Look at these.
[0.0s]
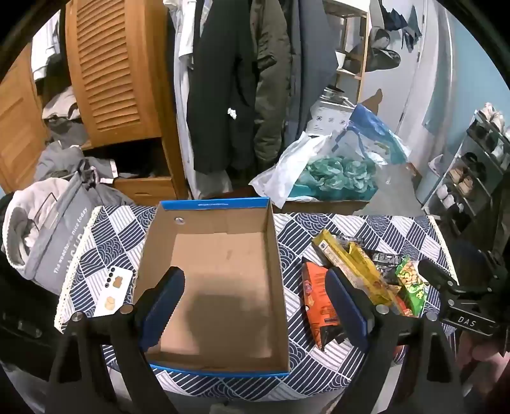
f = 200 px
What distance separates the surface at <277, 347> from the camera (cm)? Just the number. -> 29.6
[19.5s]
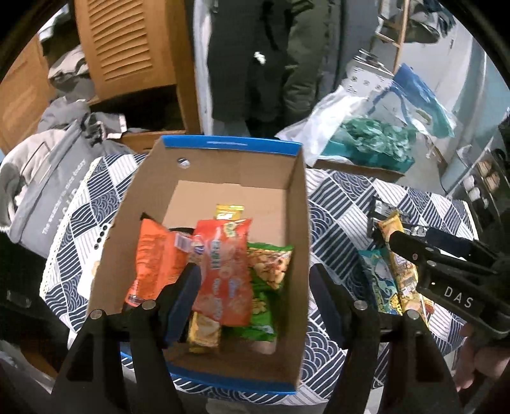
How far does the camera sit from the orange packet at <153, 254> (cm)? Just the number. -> 21.2
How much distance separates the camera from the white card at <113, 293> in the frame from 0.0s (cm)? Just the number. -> 33.5
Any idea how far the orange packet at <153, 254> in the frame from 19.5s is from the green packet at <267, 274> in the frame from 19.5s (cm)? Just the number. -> 14.4
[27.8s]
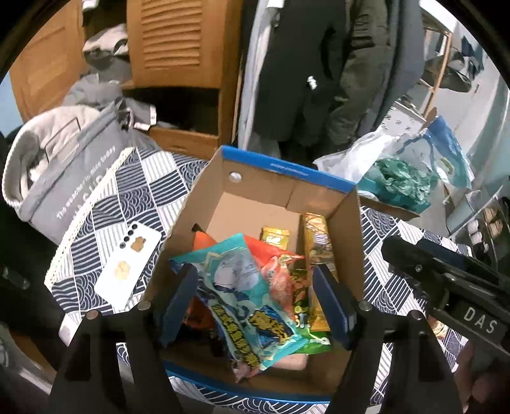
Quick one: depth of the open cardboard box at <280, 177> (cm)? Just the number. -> 31.3
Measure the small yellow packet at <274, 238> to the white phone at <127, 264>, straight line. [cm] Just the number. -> 25.8
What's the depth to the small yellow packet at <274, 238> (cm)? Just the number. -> 30.7
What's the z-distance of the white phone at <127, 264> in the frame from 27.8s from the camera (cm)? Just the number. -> 27.9
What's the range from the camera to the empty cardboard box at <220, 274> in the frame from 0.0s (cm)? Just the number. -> 39.0
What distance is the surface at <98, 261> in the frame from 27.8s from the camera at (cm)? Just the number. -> 26.9
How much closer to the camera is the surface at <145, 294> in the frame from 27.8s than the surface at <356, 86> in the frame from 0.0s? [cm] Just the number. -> 50.1
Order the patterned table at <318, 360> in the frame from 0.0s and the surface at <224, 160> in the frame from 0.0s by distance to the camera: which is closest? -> patterned table at <318, 360> in the frame from 0.0s
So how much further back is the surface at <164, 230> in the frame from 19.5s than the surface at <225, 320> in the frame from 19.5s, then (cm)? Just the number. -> 6.2
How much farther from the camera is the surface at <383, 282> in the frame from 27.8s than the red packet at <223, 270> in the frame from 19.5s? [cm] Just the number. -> 8.7
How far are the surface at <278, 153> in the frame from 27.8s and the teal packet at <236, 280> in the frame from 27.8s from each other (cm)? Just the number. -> 71.8
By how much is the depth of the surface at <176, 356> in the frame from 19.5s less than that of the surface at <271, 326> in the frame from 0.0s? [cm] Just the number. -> 13.4
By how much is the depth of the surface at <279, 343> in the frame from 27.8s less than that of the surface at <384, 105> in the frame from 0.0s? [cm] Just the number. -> 110.2
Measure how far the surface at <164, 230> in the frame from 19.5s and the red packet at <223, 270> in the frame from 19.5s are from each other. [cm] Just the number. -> 9.7
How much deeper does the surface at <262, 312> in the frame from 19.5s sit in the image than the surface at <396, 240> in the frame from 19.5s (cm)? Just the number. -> 7.8
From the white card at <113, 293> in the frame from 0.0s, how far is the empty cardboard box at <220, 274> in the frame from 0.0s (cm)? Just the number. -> 26.3
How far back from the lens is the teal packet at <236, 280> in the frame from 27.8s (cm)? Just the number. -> 19.9
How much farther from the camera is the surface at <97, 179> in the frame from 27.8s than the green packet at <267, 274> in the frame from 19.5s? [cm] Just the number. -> 11.3
